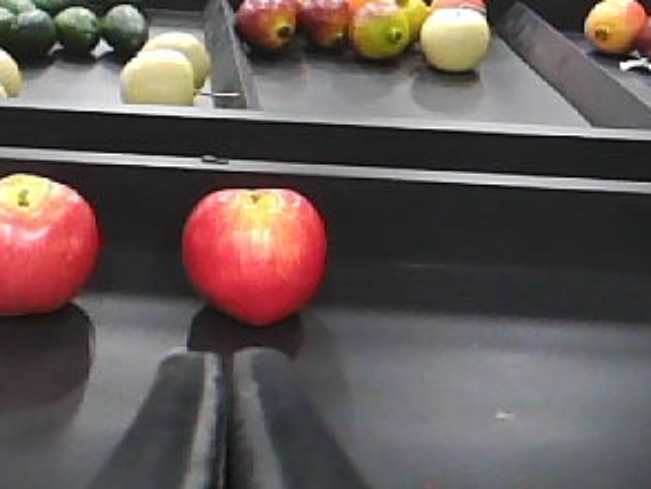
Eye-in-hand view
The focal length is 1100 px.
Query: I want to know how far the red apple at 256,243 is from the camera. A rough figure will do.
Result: 0.71 m
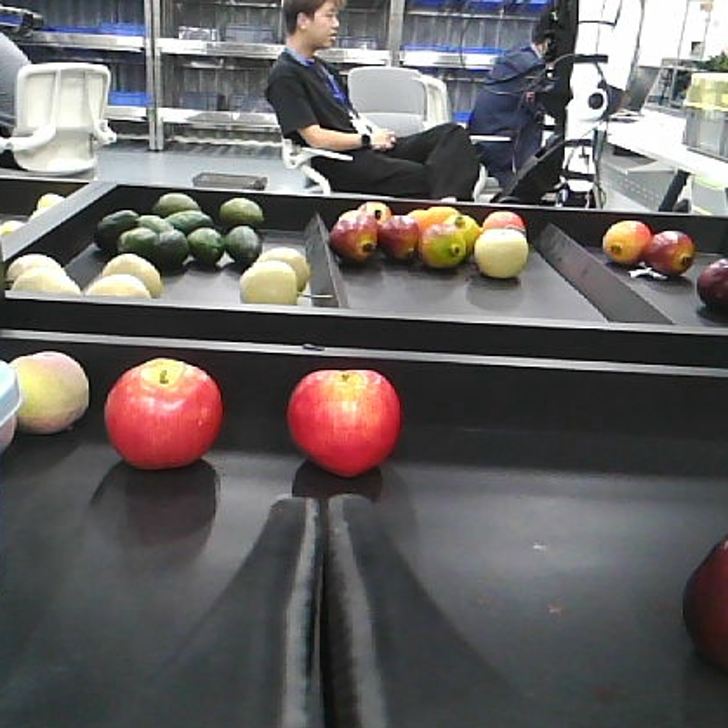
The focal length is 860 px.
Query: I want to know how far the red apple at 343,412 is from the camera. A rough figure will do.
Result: 0.71 m
